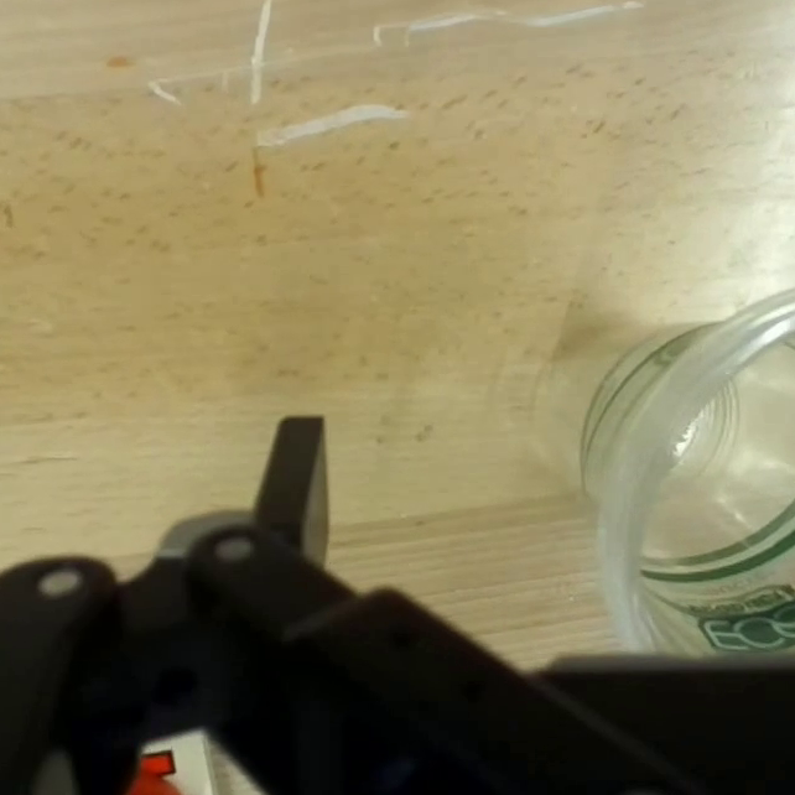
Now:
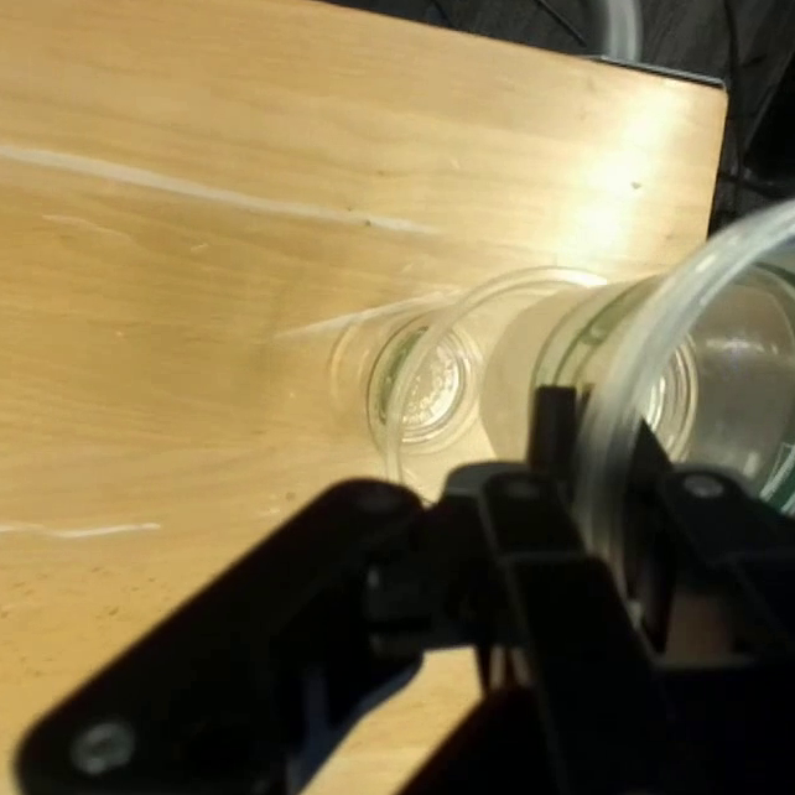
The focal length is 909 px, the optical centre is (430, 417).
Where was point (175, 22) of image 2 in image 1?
out of view
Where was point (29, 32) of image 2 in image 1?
out of view
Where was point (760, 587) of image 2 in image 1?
on the gripper
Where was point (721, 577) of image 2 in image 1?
on the gripper
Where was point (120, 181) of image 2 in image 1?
out of view
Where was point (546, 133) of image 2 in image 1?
out of view
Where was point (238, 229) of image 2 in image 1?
out of view
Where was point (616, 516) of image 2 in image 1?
moved
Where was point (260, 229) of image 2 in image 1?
out of view
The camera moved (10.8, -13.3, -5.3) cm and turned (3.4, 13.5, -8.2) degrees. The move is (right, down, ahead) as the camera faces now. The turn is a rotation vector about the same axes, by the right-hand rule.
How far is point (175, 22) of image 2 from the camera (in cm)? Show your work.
Same point in image 1: out of view, so can't triangulate
Estimated depth ≈ 30.0 cm
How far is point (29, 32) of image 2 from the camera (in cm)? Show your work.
Same point in image 1: out of view, so can't triangulate
Estimated depth ≈ 28.5 cm
